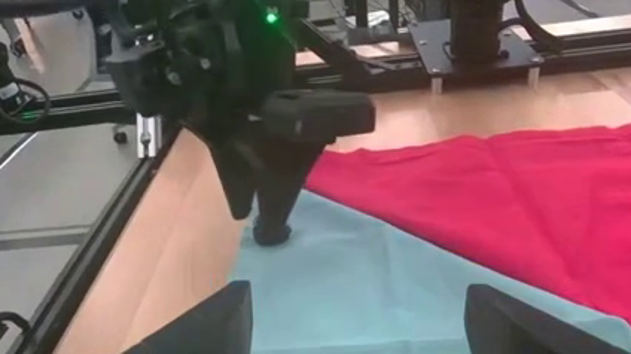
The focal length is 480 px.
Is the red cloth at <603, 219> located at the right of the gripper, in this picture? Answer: yes
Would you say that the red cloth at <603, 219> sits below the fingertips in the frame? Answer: no
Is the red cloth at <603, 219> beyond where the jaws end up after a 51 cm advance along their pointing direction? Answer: no
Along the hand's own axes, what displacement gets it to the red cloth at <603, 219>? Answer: right: 18.5 cm / down: 5.4 cm / forward: 21.8 cm
